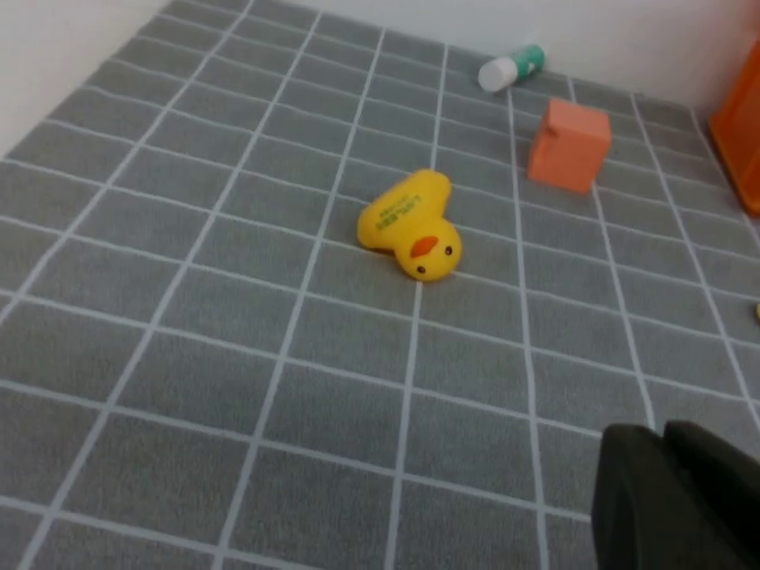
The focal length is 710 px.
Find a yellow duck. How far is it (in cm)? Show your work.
Position in the image: (410, 221)
Edges: (398, 182), (417, 279)
Size in the image = sqrt((417 - 398)^2 + (279 - 182)^2) = 99 px
Actual size ≈ 4.3 cm
Distance from the camera = focal length * actual size / size in the image = 710 * 4.3 / 99 = 30.8 cm
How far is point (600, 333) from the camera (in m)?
0.314
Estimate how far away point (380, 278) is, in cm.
30.9
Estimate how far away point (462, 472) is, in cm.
24.1
